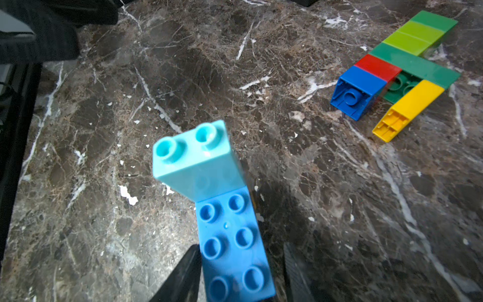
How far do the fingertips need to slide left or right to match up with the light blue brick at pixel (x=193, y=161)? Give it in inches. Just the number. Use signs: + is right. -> -0.7
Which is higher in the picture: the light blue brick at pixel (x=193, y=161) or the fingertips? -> the light blue brick at pixel (x=193, y=161)
